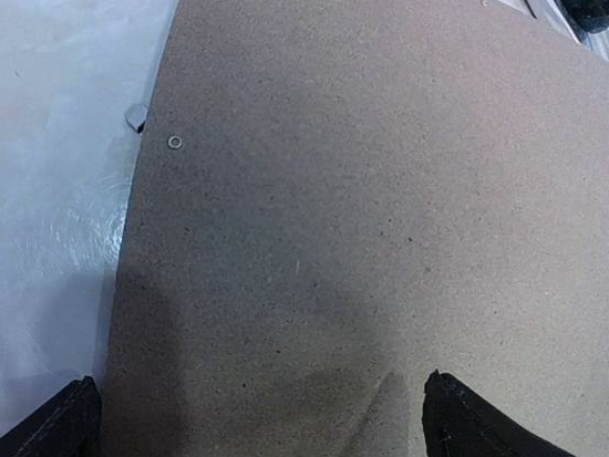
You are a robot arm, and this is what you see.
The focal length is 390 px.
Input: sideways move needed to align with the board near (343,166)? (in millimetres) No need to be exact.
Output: Right 28 millimeters
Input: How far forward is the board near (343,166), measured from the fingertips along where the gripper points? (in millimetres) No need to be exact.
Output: 55 millimeters
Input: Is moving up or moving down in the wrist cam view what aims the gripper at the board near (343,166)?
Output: Up
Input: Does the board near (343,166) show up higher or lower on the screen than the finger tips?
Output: Higher
